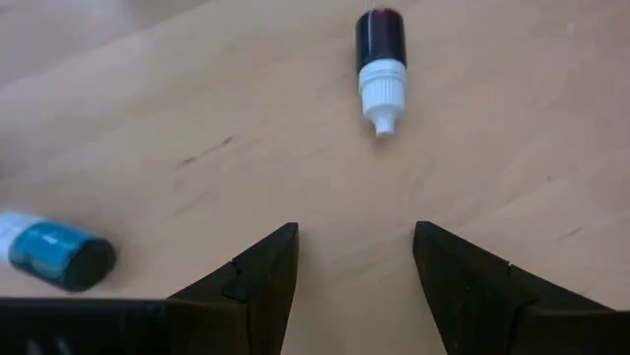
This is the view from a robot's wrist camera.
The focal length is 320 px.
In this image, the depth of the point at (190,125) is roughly 12.8cm.
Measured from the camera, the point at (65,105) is 13.6cm away.
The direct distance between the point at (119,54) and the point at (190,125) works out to 5.4cm.
